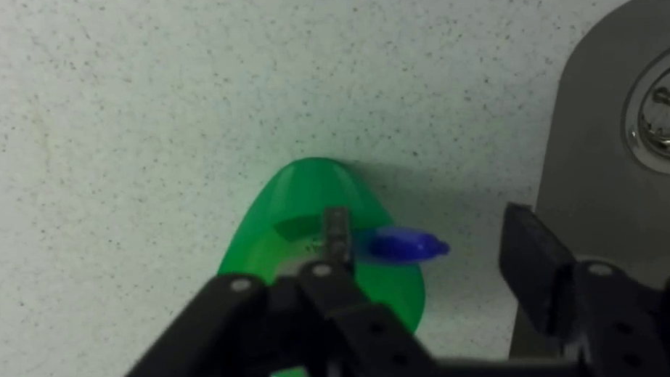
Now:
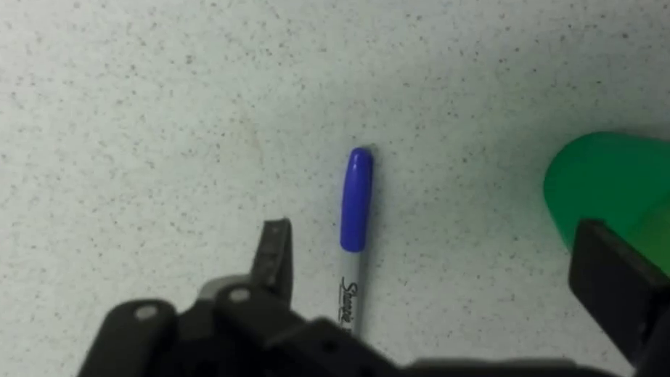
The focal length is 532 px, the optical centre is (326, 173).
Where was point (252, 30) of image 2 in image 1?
[60, 41]
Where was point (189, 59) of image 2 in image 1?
out of view
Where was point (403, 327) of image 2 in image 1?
hidden
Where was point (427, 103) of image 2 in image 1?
[220, 158]
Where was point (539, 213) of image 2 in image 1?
hidden
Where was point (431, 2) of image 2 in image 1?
[239, 69]
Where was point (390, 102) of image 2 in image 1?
[185, 147]
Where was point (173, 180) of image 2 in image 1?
out of view
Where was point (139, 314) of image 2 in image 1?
on the gripper
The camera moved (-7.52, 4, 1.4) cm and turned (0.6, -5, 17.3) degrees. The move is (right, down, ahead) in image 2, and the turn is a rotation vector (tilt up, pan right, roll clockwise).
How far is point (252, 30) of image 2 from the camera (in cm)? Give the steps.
Same point in image 1: (60, 41)
Lens distortion: small
Without the rotation = (60, 41) rotated by (-0.6, 5, -17.3) degrees = (91, 127)
Disparity in x = 91 − 252 = -161 px
Pixels from centre = 91 − 326 = -235 px
Depth = (focal length × move right − pixels from centre × move ahead) / disparity = (532 × (-7.52) − (-235) × 1.4) / (-161) = (-4000.64 − (-329)) / (-161) = -3671.64 / (-161) = 22.8 cm
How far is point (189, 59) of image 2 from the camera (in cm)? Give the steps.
Same point in image 1: out of view, so can't triangulate
Estimated depth ≈ 23.0 cm
